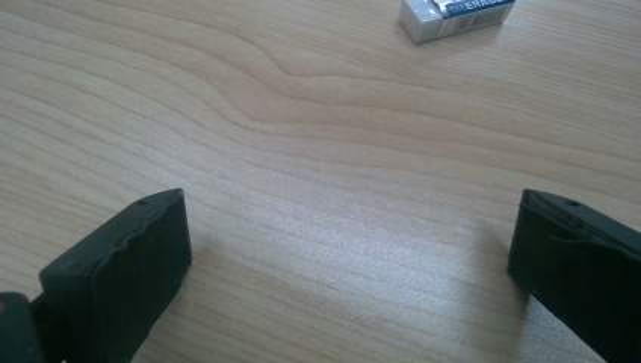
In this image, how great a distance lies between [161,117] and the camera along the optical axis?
0.393 ft

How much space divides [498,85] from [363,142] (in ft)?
0.196

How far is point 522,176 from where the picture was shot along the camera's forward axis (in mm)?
109

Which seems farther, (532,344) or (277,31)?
(277,31)

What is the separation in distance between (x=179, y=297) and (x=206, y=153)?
47mm

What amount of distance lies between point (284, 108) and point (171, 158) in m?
0.043

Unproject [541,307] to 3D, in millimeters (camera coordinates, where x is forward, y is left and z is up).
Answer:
(91, -62, -35)

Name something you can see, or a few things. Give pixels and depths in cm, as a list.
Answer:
- white eraser [454, 15]: 12.9 cm

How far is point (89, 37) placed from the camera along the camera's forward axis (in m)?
0.139

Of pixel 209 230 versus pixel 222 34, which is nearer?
pixel 209 230

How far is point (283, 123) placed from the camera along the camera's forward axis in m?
0.118

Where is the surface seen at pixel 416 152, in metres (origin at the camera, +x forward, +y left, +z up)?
(0.113, -0.033, 0.010)

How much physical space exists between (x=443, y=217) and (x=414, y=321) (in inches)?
1.28

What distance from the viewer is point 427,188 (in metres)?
0.107

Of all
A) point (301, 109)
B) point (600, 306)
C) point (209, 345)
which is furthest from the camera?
point (301, 109)

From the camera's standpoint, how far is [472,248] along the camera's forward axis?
0.098 m

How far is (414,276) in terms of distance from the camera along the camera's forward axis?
95 millimetres

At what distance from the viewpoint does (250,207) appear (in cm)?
10.4
